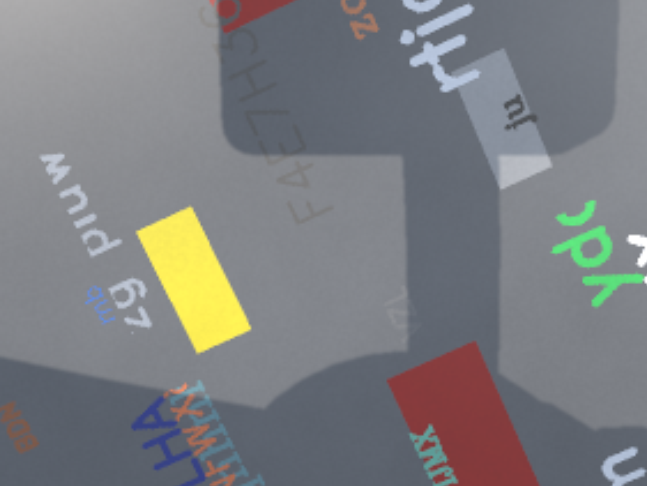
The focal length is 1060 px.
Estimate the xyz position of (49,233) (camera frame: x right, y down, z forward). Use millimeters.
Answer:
(-46, -1, 173)

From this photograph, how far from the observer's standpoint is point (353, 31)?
17.0cm

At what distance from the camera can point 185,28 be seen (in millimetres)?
166

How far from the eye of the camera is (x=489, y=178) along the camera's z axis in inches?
7.08

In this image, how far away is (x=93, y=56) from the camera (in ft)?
0.543

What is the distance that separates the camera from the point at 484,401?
19.1 cm

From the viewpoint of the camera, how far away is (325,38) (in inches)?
6.68

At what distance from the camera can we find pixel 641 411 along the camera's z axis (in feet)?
0.640

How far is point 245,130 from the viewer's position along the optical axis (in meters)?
0.172

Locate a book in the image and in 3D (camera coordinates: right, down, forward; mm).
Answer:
(277,231), at (-8, -2, 178)
